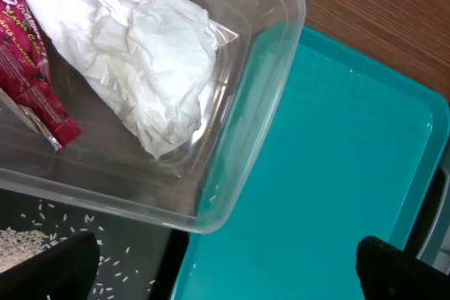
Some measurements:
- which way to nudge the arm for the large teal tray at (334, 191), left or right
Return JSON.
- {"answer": "right"}
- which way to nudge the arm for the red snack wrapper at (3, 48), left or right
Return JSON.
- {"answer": "left"}
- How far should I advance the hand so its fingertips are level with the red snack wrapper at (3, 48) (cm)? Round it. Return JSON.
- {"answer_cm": 13}
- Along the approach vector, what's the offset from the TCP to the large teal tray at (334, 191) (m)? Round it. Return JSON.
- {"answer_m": 0.22}
